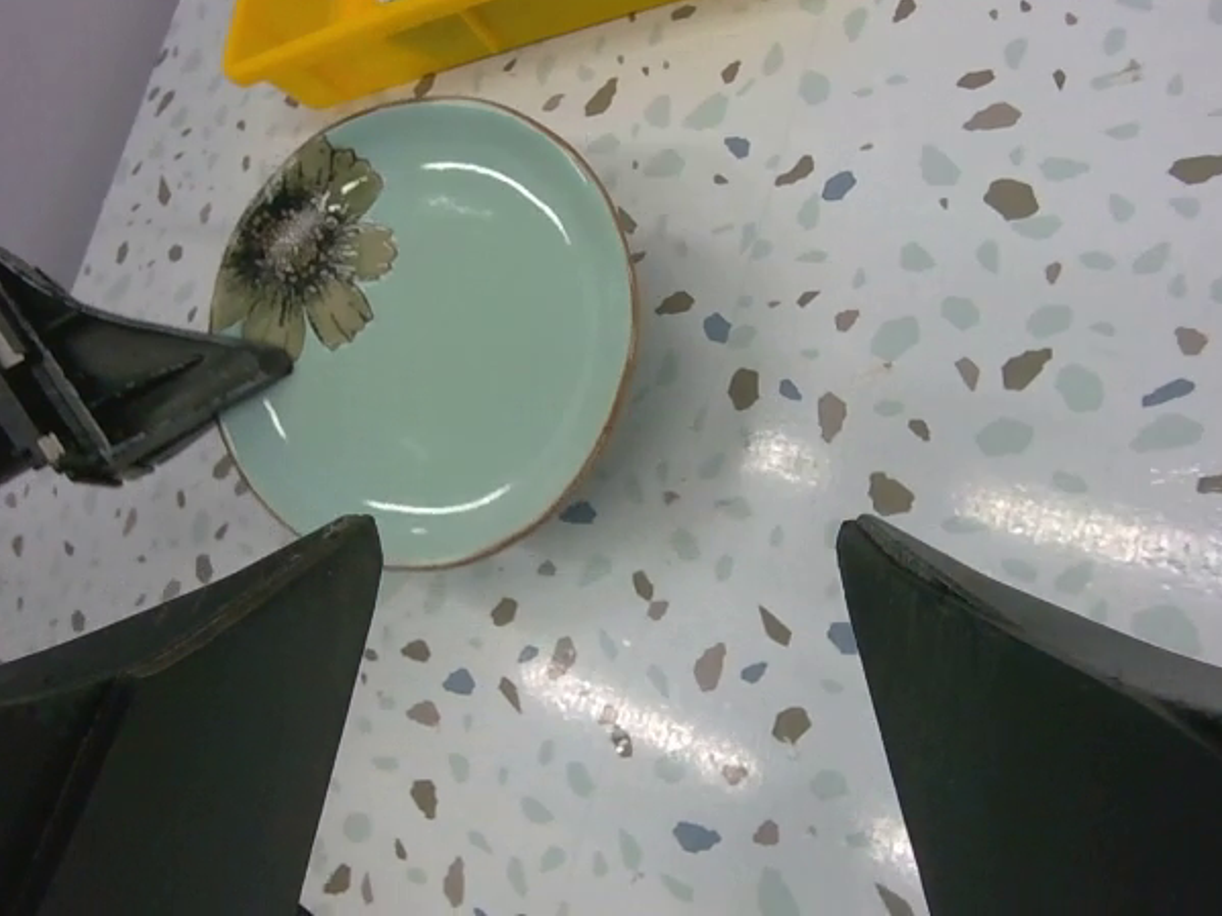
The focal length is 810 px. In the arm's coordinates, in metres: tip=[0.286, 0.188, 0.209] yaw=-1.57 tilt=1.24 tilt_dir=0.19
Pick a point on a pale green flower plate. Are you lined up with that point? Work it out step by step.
Pale green flower plate: pixel (429, 253)
Going straight down, the gripper lands at: (850, 621)
Offset right in the image: about -0.144 m
Offset up in the image: about 0.154 m
Image right, in the arm's axes = (cos(yaw), sin(yaw)) = (cos(-1.57), sin(-1.57)) = (0.001, -1.000)
Image up, in the arm's axes = (-sin(yaw), cos(yaw)) = (1.000, 0.001)
Move = offset right * image right + offset up * image up = -0.144 * (0.001, -1.000) + 0.154 * (1.000, 0.001) = (0.154, 0.144) m
Target = tip + move = (0.286, 0.188) + (0.154, 0.144) = (0.440, 0.332) m
Distance to move = sqrt(0.154^2 + 0.144^2) = 0.211 m
Lined up (within 0.02 m)? 0.211 >= 0.02, so no
